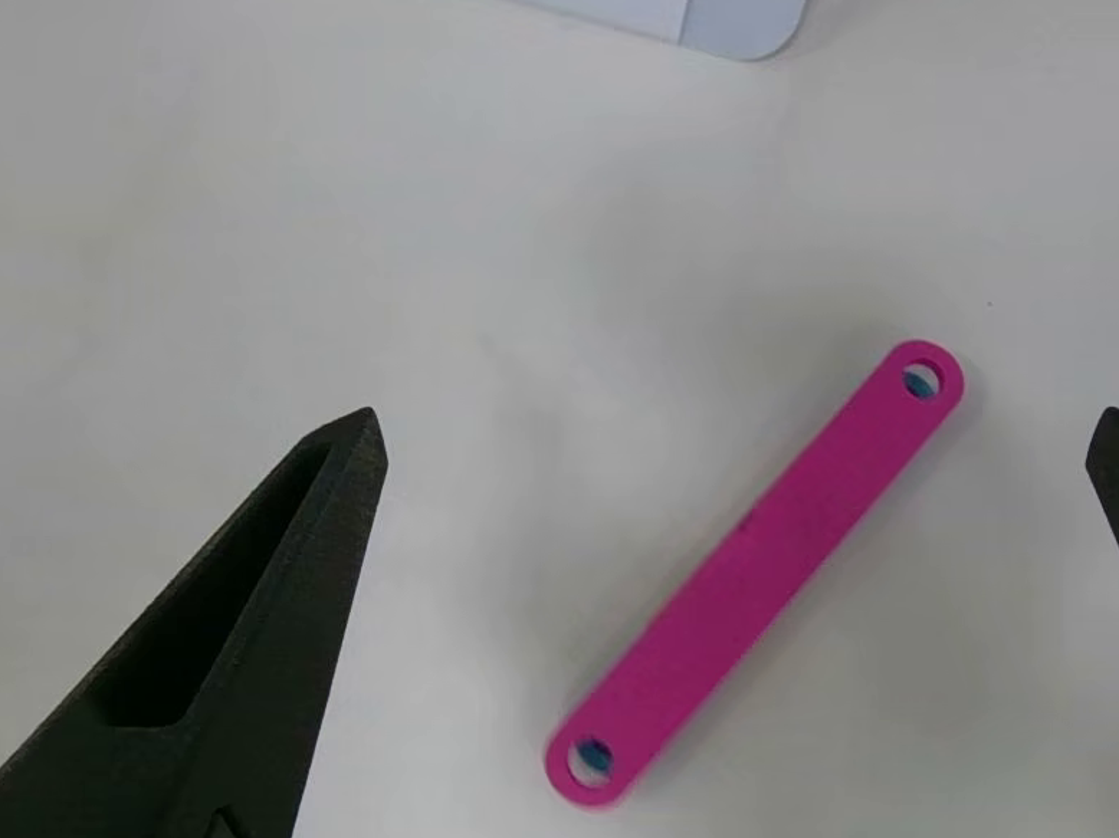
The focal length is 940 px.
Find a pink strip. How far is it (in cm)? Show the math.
Location: (714, 620)
Edges: (561, 794), (946, 353)
Size in the image = √((946 − 561)² + (794 − 353)²) = 585 px
True size ≈ 13.1 cm
Depth = focal length × true size / size in the image = 940 × 13.1 / 585 = 21.0 cm
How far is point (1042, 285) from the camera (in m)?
0.241
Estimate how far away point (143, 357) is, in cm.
22.1
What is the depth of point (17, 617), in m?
0.206
